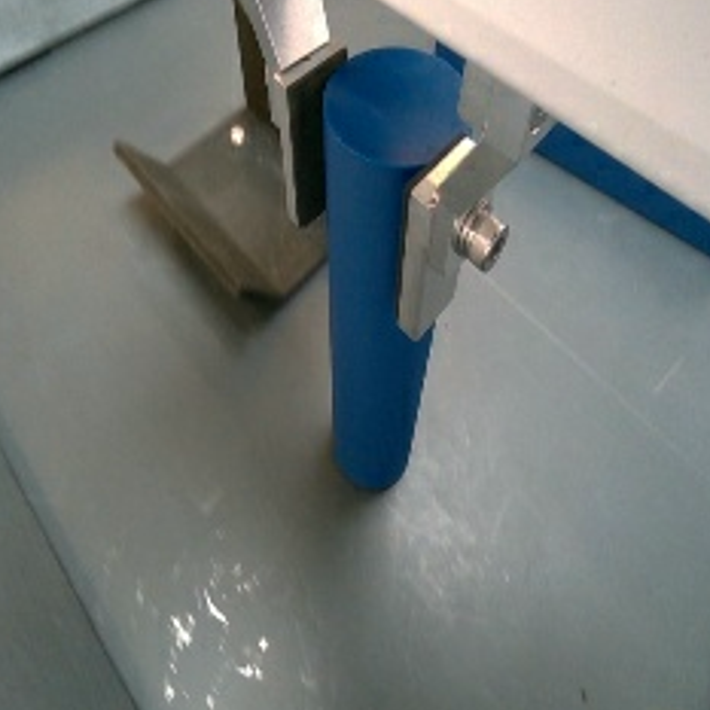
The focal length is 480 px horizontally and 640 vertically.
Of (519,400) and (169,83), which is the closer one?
(519,400)

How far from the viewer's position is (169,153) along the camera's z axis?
1.087 ft

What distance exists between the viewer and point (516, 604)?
221 mm

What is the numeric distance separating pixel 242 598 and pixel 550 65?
204 millimetres

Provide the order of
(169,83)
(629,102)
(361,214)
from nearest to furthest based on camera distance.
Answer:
(629,102) < (361,214) < (169,83)

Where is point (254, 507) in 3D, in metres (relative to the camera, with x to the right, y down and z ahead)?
(-0.050, 0.056, 0.234)

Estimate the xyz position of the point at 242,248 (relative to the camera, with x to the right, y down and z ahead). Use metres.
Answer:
(-0.070, -0.049, 0.291)

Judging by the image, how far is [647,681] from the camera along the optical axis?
21.1 cm

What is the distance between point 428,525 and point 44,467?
195 mm

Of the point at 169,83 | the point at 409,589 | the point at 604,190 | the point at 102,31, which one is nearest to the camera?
the point at 409,589

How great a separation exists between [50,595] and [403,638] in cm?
15.4

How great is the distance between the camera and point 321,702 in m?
0.202

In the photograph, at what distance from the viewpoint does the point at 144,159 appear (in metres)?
0.288

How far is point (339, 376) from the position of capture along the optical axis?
7.40 inches

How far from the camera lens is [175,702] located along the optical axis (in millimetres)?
199

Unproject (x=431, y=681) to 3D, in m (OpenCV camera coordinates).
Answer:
(0.033, 0.106, 0.208)

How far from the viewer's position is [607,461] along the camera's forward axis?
25.2 centimetres

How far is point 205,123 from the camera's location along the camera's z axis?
1.135 feet

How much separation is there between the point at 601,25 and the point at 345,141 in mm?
67

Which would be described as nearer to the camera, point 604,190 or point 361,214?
point 361,214

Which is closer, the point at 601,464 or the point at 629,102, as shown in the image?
the point at 629,102

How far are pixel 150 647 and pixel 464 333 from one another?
20.1 cm

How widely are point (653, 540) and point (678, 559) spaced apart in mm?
12
